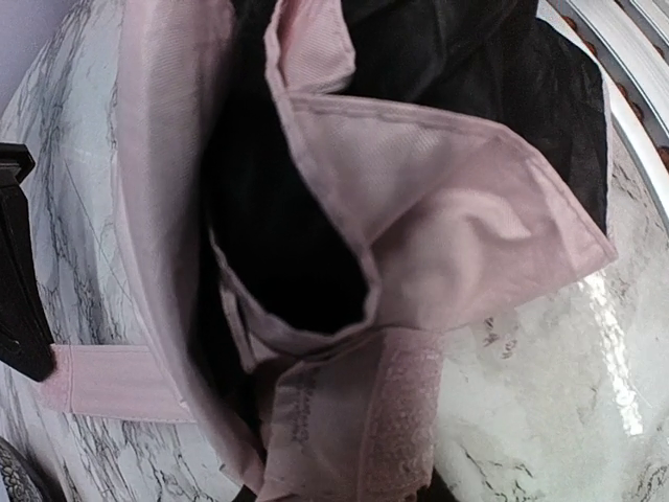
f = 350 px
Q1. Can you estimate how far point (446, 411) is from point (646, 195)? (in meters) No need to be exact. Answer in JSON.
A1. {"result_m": 0.09}

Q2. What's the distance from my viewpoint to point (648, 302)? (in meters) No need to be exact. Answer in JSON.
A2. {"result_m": 0.08}

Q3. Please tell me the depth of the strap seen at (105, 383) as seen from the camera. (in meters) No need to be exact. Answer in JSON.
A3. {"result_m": 0.11}

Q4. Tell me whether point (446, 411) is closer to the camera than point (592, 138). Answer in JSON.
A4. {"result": false}

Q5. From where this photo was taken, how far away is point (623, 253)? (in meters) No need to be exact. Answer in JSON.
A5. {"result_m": 0.08}

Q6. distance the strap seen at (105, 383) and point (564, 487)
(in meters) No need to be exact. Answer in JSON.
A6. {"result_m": 0.17}

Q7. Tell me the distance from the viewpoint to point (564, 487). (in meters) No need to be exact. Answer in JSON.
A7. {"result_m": 0.08}

